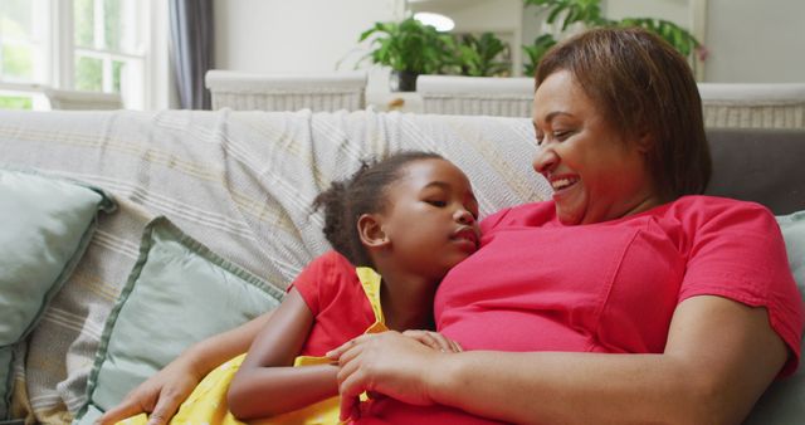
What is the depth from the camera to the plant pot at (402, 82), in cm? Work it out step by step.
Edge pixels: (389, 81), (416, 81)
True size across the line of sight ≈ 13.9 cm
Size in the image = 416 − 389 = 27 px
Focal length ≈ 760 px
Depth = focal length × true size ÷ size in the image = 760 × 13.9 ÷ 27 = 391.3 cm
